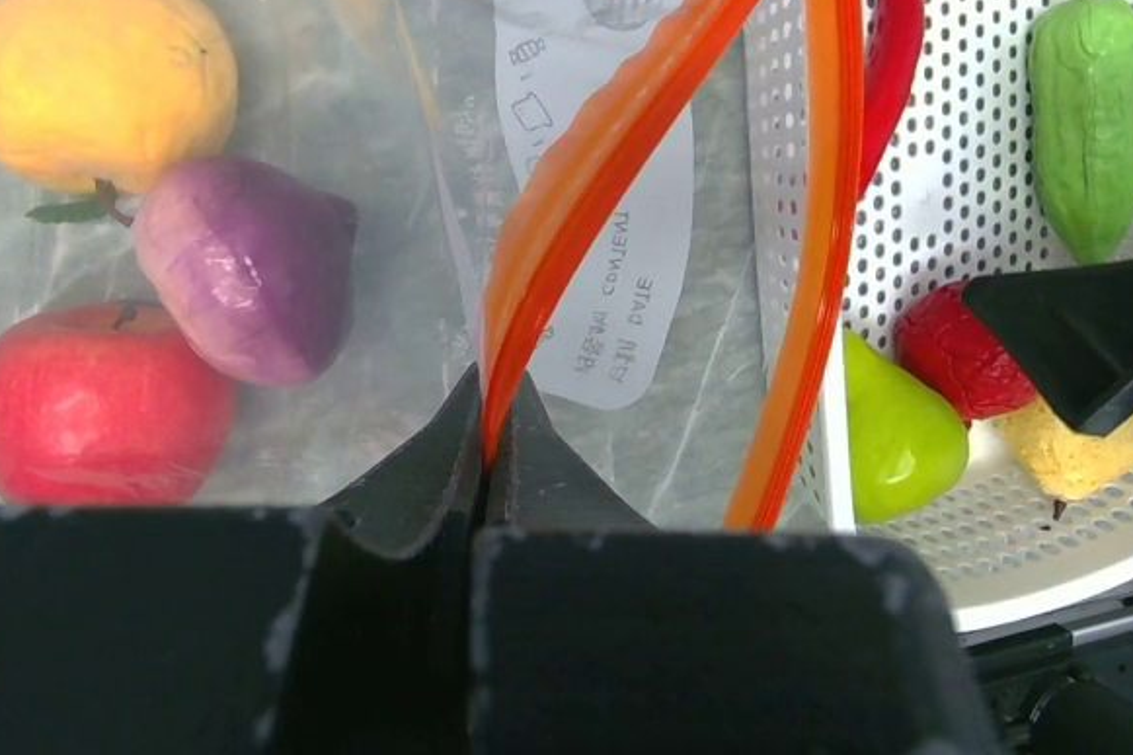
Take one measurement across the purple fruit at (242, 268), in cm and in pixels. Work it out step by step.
Actual size: about 7.0 cm
Endpoints: (237, 380), (247, 158)
Size in pixels = sqrt((247 - 237)^2 + (380 - 158)^2) = 222 px
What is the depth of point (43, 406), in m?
0.227
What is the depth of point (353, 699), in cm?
4.6
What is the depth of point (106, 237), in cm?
28.7
